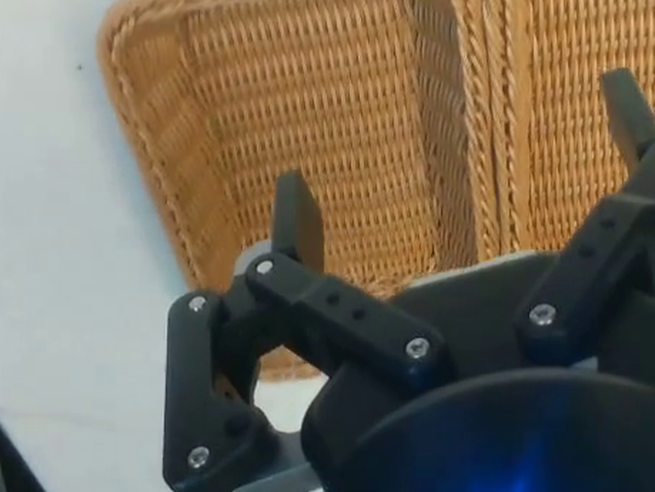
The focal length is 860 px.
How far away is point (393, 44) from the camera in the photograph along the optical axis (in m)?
0.505

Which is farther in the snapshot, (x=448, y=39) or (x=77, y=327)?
(x=77, y=327)

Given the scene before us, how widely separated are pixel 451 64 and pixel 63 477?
53.0cm

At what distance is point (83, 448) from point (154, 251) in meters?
0.242

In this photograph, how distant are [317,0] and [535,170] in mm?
182

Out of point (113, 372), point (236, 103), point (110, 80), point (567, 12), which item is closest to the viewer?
point (110, 80)

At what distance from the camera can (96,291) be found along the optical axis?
0.635 meters

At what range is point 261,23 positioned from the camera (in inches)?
19.37

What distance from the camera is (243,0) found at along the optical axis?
0.428 meters

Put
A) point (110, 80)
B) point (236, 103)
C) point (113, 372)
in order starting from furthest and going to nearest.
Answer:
point (113, 372) > point (236, 103) > point (110, 80)

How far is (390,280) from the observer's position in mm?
626

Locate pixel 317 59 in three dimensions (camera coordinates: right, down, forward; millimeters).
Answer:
(-6, -109, 509)

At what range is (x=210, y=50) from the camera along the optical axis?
1.644ft

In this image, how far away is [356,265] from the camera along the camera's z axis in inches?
24.23

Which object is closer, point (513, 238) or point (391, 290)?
point (513, 238)

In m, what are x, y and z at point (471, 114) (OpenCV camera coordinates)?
(0.079, -0.072, 0.475)

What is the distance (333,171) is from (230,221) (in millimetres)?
77

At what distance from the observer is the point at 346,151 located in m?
0.552

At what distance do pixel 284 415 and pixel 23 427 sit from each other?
0.218 meters

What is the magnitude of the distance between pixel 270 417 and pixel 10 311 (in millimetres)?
226

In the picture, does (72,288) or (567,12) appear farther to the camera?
(72,288)

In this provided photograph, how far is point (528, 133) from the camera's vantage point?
1.746ft

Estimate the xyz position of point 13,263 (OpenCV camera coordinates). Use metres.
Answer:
(-0.219, 0.012, 0.614)
